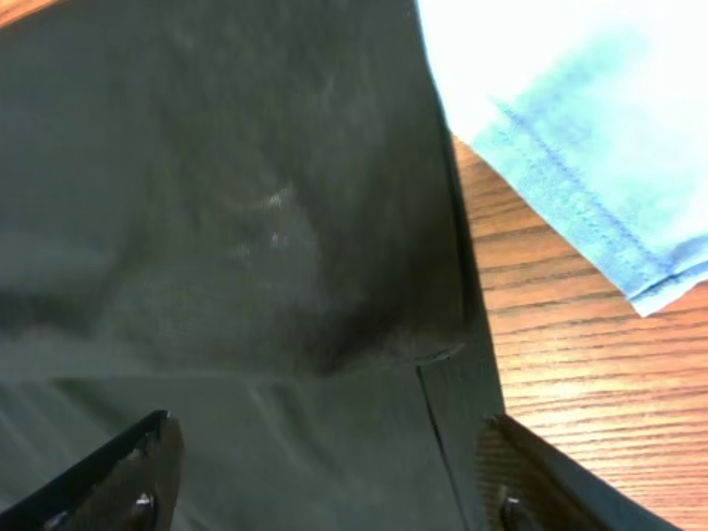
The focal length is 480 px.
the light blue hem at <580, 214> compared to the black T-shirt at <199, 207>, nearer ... the light blue hem
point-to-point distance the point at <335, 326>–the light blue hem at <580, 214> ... 97mm
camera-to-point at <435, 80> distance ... 150mm
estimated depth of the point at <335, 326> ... 193mm
